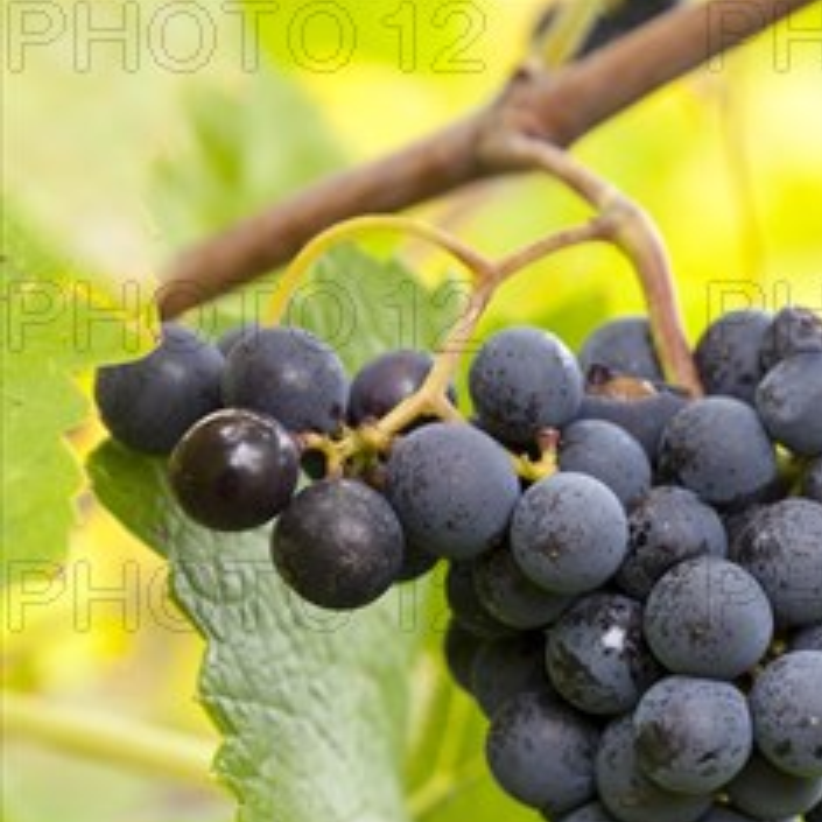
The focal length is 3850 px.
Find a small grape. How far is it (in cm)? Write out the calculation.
Location: (337, 543)
Endpoints: (285, 512), (393, 582)
Span in the image = √((393 − 285)² + (582 − 512)²) = 129 px
Physical span ≈ 1.4 cm
Distance = focal length × physical span ÷ span in the image = 3850 × 1.4 ÷ 129 = 41.8 cm
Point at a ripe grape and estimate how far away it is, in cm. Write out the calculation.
Location: (162, 393)
Endpoints: (110, 431), (215, 348)
Span in the image = √((215 − 110)² + (431 − 348)²) = 134 px
Physical span ≈ 1.6 cm
Distance = focal length × physical span ÷ span in the image = 3850 × 1.6 ÷ 134 = 46.0 cm
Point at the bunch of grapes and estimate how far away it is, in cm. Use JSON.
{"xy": [652, 631], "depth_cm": 43.0}
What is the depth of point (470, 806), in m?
0.54
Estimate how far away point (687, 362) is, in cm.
45.7
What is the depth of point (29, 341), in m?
0.45
